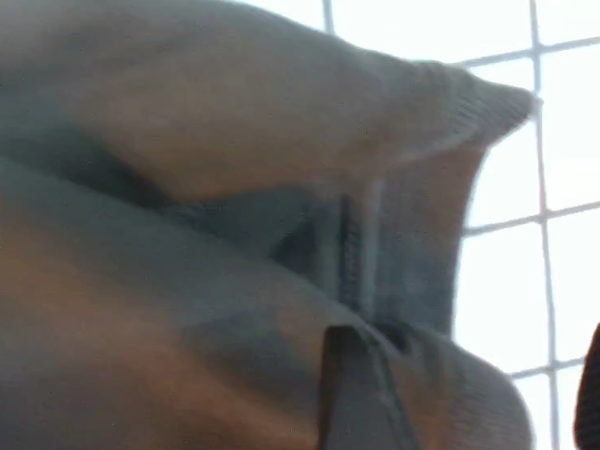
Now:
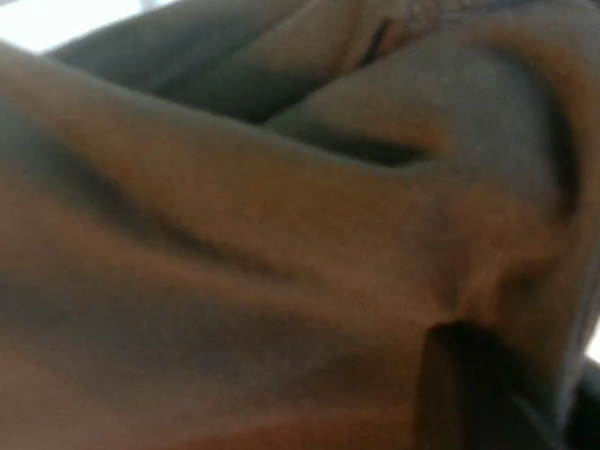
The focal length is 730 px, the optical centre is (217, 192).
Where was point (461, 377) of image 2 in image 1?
on the gripper
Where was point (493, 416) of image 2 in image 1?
on the gripper
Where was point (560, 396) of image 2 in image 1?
on the gripper
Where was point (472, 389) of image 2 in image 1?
on the gripper
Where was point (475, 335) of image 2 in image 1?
on the gripper
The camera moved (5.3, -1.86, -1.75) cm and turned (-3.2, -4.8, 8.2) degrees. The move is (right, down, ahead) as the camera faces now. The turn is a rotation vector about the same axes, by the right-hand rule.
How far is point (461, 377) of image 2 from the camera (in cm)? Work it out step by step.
Same point in image 1: it moves with the camera, so can't triangulate
Depth ≈ 9.1 cm
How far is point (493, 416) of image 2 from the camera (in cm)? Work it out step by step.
Same point in image 1: it moves with the camera, so can't triangulate
Depth ≈ 8.4 cm
